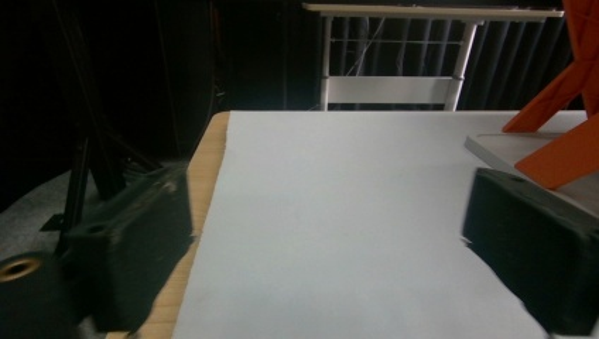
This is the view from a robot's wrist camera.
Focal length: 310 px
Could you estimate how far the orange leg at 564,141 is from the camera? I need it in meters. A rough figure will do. 0.21 m.
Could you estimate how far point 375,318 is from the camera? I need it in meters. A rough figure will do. 0.15 m.
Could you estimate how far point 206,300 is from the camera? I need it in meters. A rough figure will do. 0.16 m.
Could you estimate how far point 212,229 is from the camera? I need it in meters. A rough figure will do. 0.21 m.
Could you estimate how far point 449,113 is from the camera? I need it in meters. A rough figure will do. 0.43 m.
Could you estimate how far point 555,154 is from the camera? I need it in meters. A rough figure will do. 0.22 m.
